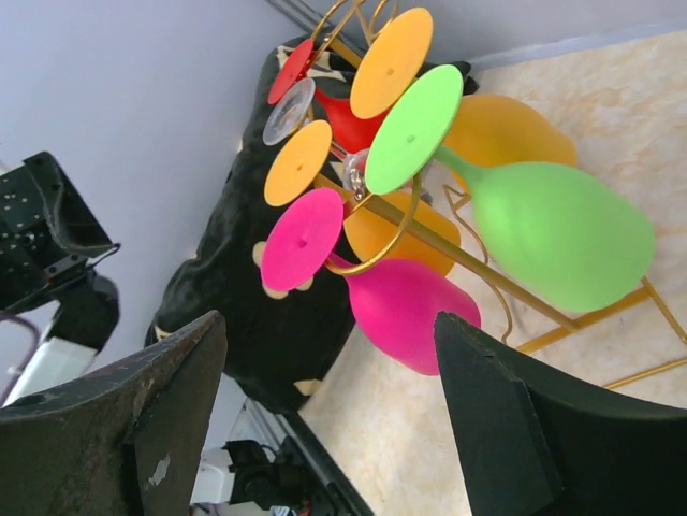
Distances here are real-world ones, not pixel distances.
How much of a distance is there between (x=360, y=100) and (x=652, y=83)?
16.08 inches

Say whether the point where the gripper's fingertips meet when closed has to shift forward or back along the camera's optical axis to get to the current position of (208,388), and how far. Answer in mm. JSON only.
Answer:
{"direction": "back", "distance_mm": 22}

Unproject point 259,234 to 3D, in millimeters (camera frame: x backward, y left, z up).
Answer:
(-686, 137, 43)

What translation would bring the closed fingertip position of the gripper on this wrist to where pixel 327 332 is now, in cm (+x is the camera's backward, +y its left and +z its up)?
(-58.8, 2.3, -10.4)

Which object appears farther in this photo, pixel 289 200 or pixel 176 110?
pixel 176 110

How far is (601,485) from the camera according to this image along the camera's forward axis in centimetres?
6.1

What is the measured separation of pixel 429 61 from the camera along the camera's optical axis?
81.9 centimetres

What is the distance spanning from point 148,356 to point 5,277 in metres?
0.344

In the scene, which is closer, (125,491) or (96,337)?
(125,491)

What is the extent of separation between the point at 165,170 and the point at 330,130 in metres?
0.571

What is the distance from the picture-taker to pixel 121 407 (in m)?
0.075

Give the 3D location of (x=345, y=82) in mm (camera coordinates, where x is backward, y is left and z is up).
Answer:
(-692, -3, 295)

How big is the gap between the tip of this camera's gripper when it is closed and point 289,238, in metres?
0.143

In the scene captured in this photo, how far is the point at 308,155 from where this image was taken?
1.037ft

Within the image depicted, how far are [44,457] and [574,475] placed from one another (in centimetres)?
7.7

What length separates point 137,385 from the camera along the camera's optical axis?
8.4cm

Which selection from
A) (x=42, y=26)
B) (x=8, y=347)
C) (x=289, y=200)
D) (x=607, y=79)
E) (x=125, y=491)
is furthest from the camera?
(x=8, y=347)

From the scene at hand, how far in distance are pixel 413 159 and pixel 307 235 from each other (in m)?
0.088

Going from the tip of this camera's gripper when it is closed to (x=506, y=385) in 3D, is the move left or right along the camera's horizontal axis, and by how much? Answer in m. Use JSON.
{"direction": "right", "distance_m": 0.038}

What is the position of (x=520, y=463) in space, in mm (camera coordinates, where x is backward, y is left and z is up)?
(-82, -35, -40)

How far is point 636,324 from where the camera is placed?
408 millimetres

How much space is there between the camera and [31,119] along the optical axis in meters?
0.662

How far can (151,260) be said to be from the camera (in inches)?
31.43

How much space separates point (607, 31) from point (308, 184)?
1.667 feet

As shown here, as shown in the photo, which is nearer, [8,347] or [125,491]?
[125,491]

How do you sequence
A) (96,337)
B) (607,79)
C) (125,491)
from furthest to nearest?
(607,79) > (96,337) > (125,491)

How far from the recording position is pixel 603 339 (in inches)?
16.73
